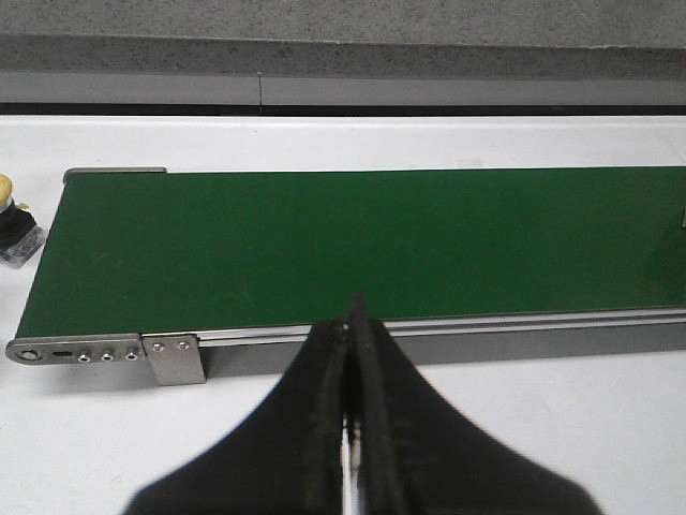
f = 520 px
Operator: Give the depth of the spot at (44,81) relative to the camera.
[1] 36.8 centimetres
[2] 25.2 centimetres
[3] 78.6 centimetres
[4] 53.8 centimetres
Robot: 4
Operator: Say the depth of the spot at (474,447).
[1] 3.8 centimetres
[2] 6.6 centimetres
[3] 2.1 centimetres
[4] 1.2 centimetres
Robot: 2
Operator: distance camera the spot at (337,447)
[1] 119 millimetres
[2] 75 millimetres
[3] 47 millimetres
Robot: 2
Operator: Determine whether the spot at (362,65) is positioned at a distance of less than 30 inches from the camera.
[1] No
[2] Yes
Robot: 2
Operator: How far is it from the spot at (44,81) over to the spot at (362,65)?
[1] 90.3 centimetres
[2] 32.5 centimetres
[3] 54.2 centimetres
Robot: 2
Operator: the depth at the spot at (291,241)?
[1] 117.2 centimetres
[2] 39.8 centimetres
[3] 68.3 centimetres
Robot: 2
